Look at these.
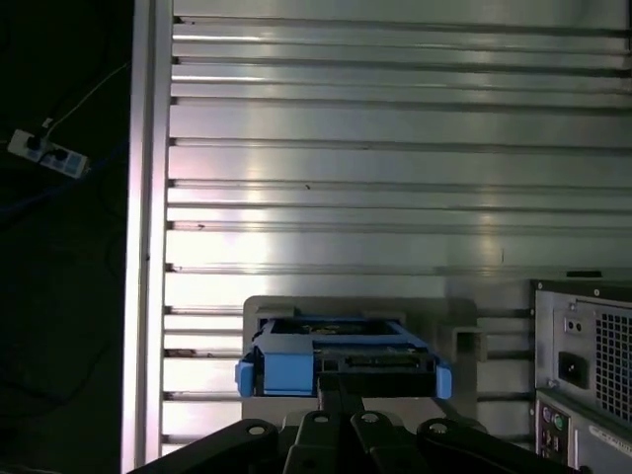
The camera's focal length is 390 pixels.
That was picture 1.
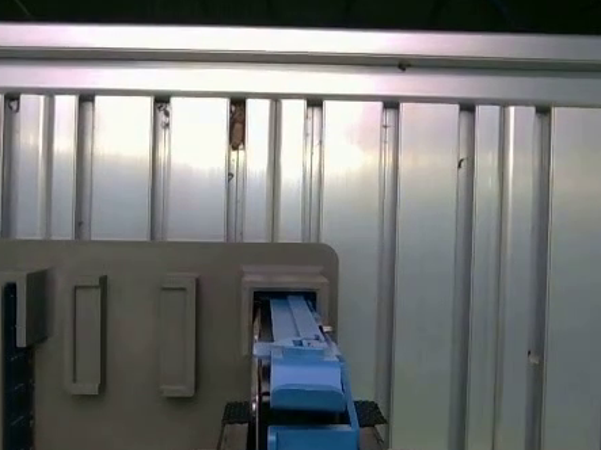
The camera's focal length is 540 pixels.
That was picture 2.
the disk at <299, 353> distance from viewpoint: 14.7cm
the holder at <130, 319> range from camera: 26.6cm
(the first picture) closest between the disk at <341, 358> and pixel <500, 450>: pixel <500, 450>
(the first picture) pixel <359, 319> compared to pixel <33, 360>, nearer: pixel <359, 319>
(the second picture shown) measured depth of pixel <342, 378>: 13.5cm
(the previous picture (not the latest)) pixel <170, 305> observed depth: 36.6cm
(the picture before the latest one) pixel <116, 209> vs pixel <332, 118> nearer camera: pixel <332, 118>
